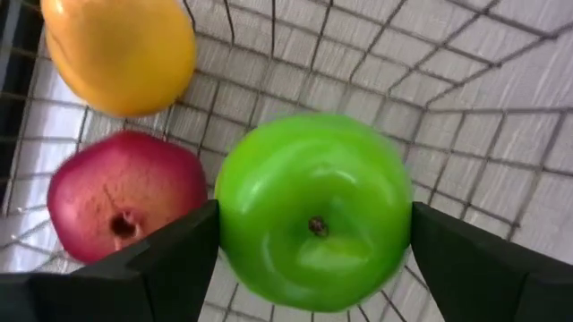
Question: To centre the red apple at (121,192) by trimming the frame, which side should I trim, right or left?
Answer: right

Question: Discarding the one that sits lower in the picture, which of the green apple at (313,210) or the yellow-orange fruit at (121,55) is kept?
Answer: the yellow-orange fruit

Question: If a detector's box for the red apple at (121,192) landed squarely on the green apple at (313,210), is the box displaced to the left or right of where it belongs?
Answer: right

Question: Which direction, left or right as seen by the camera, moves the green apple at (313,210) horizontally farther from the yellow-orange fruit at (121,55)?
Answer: right

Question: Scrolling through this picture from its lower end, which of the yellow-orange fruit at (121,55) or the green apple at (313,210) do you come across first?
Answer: the green apple

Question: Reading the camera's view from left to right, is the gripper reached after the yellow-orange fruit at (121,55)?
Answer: yes

